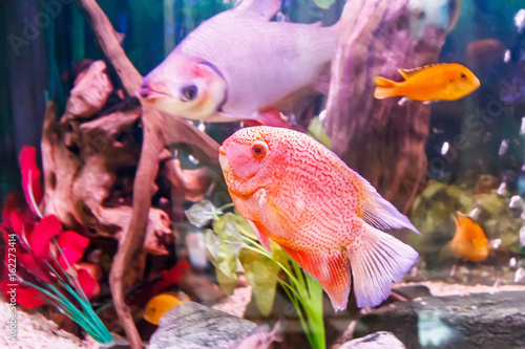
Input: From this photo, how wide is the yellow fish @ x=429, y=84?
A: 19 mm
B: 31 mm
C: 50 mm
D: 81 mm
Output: B: 31 mm
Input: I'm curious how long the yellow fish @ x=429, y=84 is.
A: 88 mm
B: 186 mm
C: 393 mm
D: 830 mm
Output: A: 88 mm
